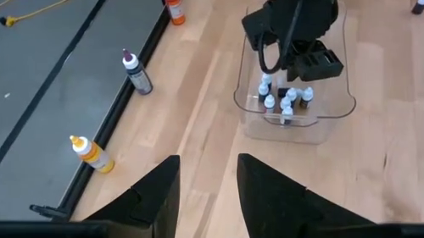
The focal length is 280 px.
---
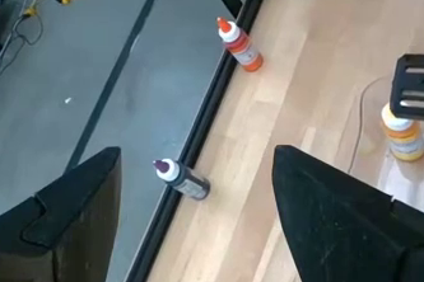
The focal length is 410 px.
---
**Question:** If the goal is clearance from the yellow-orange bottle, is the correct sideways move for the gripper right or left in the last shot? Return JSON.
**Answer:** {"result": "left"}

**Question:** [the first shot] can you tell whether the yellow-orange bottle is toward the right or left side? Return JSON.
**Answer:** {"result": "left"}

